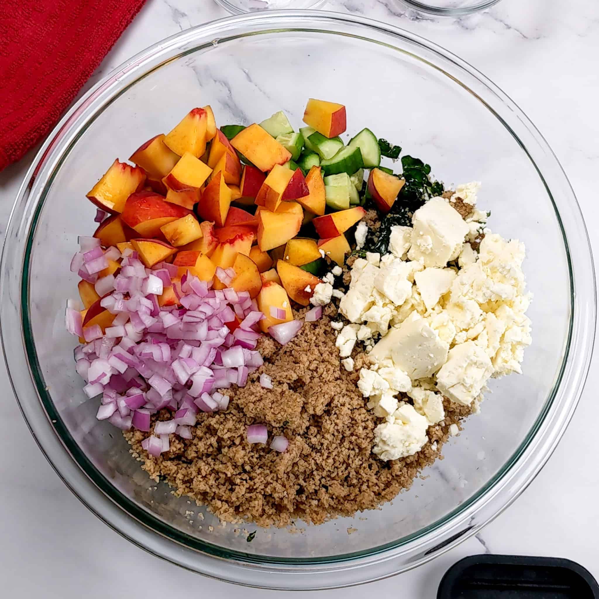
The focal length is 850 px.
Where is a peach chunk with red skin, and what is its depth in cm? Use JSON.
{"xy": [117, 186], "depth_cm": 38.0}
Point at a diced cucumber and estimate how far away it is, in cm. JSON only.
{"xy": [320, 143], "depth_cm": 40.3}
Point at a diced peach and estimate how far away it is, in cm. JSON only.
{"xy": [150, 213], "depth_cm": 37.2}
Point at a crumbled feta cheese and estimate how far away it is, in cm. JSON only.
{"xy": [413, 348], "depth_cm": 36.0}
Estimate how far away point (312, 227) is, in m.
0.41
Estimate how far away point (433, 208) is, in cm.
38.0
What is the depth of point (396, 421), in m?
0.36
